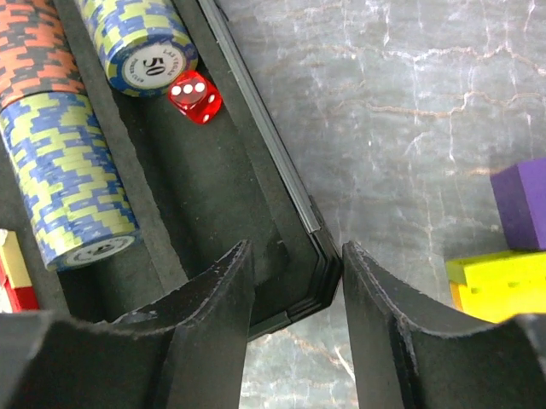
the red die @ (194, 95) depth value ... 170 mm
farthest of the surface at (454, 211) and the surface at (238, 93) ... the surface at (454, 211)
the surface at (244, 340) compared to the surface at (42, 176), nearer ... the surface at (244, 340)
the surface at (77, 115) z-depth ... 163 mm
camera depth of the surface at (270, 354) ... 195 mm
